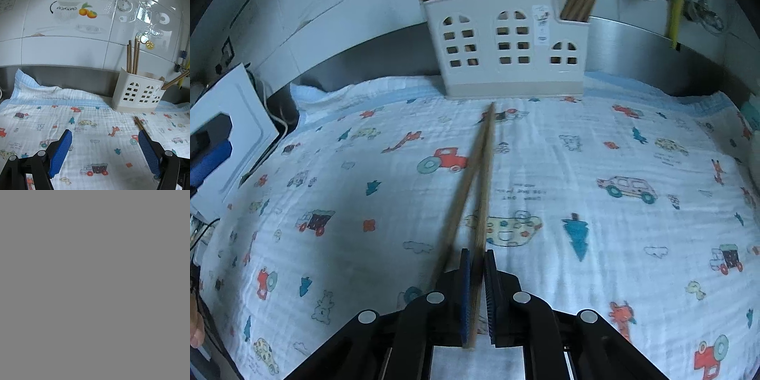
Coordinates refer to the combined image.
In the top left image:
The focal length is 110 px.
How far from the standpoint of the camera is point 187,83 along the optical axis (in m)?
0.497

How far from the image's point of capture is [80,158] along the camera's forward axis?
0.199 meters

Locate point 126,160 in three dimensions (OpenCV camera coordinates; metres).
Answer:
(0.068, 0.145, 0.202)

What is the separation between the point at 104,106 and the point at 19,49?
400 mm

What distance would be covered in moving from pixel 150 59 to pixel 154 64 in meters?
0.035

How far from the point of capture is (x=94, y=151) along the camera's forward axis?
217 millimetres

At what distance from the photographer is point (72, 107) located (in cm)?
35.3

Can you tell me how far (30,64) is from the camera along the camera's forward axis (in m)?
0.356

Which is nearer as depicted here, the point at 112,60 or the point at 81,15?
the point at 81,15

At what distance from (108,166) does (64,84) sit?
310 mm

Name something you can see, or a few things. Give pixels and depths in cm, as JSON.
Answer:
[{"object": "holder", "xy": [137, 92], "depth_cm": 33.7}]

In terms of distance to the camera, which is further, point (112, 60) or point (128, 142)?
point (112, 60)

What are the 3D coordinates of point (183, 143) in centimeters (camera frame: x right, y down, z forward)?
(29.1, 15.9, 24.8)

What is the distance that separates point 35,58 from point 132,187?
0.480m

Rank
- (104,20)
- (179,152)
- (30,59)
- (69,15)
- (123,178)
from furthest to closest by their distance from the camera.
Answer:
(30,59), (104,20), (69,15), (179,152), (123,178)

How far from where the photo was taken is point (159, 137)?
27.4 centimetres

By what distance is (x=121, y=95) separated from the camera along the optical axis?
1.127 feet

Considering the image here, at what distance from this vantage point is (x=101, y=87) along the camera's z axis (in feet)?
1.393
